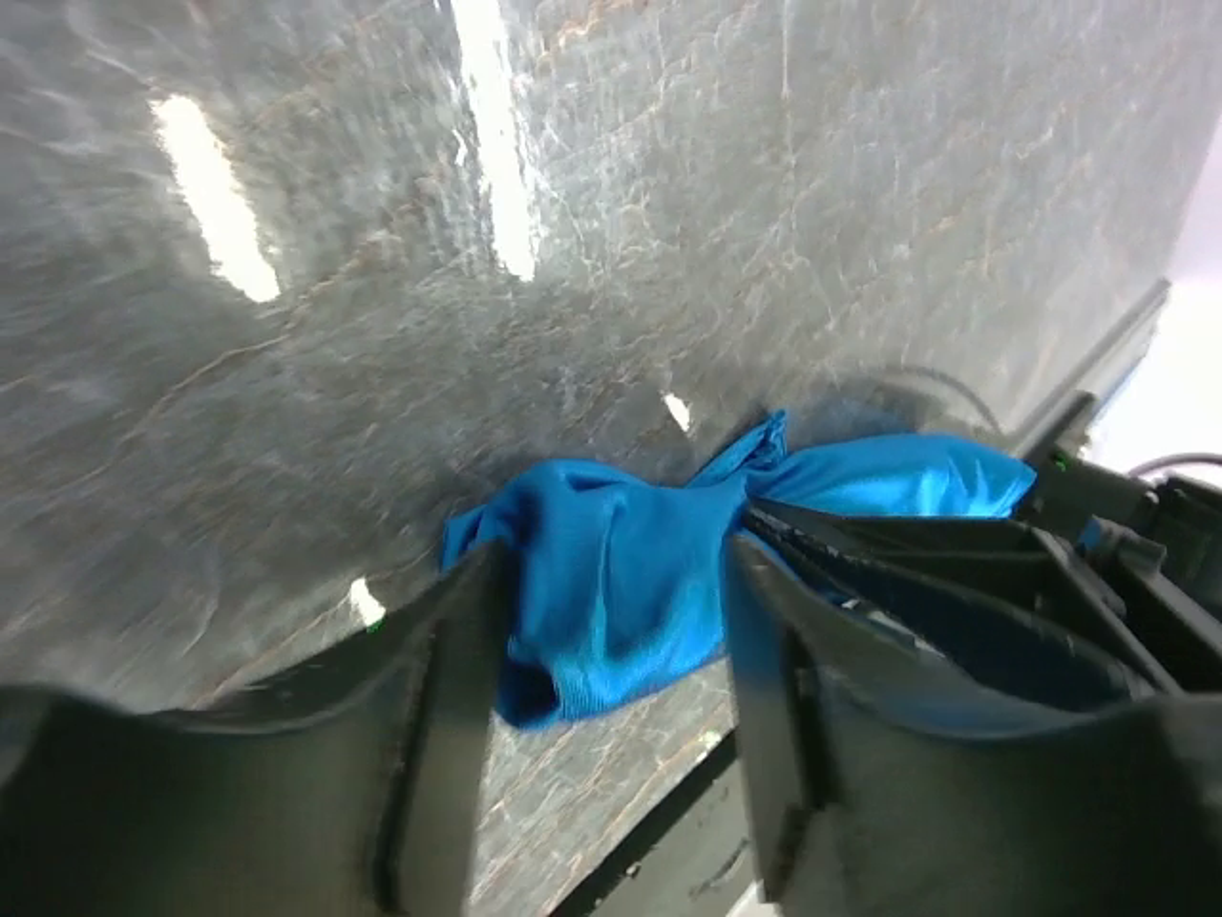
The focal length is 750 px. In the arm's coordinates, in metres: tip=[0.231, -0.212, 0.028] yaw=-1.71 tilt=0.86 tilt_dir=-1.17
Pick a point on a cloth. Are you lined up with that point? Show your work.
Cloth: at (617, 549)
Going straight down, the gripper lands at: (597, 546)
Error right in the picture ≈ 0.008 m
Error up in the picture ≈ -0.004 m
Picture right, in the arm's axes = (cos(yaw), sin(yaw)) = (cos(-1.71), sin(-1.71)) = (-0.139, -0.990)
Picture up, in the arm's axes = (-sin(yaw), cos(yaw)) = (0.990, -0.139)
Move = error right × picture right + error up × picture up = 0.008 × (-0.139, -0.990) + (-0.004) × (0.990, -0.139) = (-0.005, -0.007) m
Target = tip + move = (0.231, -0.212) + (-0.005, -0.007) = (0.226, -0.219) m
Length of the move = √((-0.005)² + (-0.007)²) = 0.009 m
Lined up (within 0.02 m)? 0.009 < 0.02, so yes
